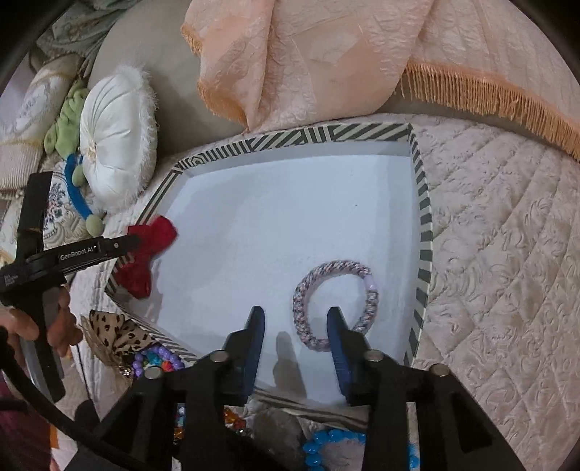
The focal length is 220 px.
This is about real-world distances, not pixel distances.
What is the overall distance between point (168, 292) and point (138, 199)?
13.33 inches

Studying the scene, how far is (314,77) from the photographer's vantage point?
22.1cm

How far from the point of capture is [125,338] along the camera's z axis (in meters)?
0.154

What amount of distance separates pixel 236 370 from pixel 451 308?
5.04 inches

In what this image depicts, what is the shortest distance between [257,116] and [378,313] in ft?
1.087

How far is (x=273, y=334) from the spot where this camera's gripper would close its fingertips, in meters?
0.029

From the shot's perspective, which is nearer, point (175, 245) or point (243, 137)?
point (175, 245)

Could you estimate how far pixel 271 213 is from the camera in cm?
20.5

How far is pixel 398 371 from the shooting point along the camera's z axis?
0.066 m

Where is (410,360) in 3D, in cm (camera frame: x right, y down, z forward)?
(5.3, 4.7, 8.3)

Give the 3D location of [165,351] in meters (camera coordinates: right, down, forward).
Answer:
(-0.115, 0.086, 0.168)

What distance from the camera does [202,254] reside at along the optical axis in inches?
8.50

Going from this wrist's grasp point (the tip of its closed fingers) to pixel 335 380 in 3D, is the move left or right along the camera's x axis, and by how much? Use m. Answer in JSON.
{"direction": "right", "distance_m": 0.025}

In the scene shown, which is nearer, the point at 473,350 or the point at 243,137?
the point at 473,350

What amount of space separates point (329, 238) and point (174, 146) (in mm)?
525

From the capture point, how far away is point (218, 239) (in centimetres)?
21.7

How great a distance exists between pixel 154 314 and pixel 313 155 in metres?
0.243

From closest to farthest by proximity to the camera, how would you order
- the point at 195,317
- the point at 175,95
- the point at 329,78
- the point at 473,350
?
the point at 473,350, the point at 195,317, the point at 329,78, the point at 175,95

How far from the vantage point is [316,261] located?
0.164 meters

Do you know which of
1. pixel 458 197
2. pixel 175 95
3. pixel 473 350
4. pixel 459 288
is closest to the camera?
pixel 473 350

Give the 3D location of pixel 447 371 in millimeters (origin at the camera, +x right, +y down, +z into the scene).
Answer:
(59, 43, 61)

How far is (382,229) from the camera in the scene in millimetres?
156

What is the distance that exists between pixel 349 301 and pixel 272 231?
92 millimetres

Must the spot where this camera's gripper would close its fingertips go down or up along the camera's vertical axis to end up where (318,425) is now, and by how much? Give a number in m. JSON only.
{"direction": "down", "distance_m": 0.066}

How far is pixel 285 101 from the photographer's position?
0.884 ft

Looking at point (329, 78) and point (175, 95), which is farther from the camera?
point (175, 95)

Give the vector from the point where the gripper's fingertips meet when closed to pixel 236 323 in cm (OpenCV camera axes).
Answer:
(-4.4, 1.4, 3.4)
